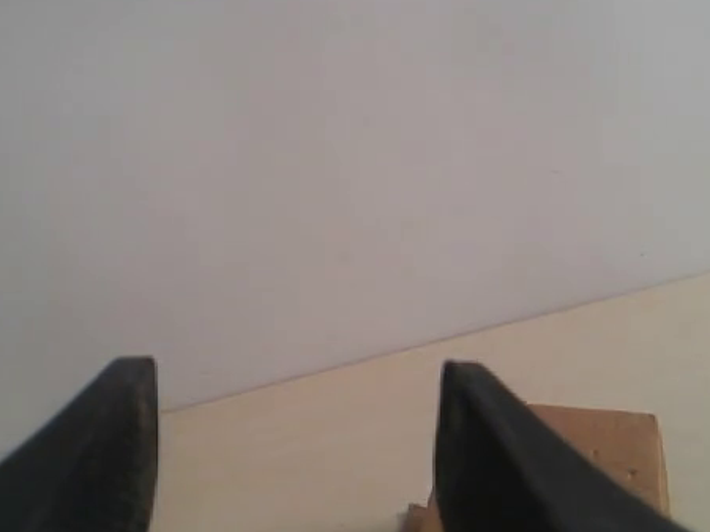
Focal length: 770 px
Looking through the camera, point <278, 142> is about 28.7 inches away.
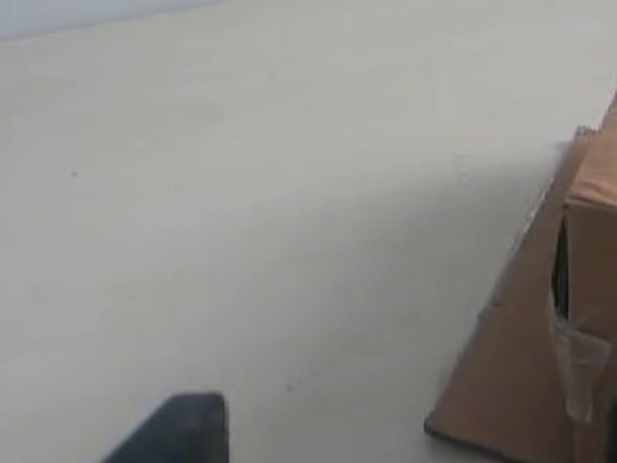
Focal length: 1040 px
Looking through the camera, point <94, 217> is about 19.7 inches away.
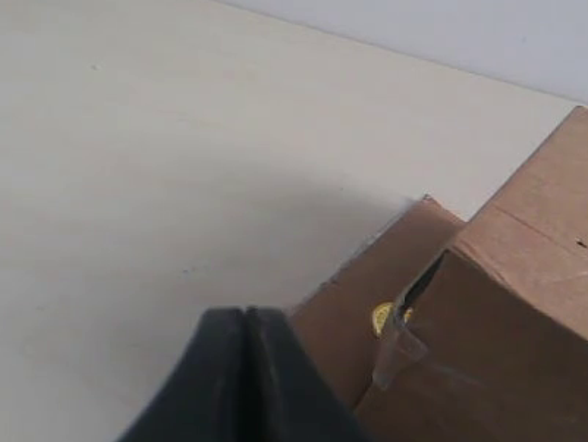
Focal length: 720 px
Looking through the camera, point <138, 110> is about 18.9 inches away.
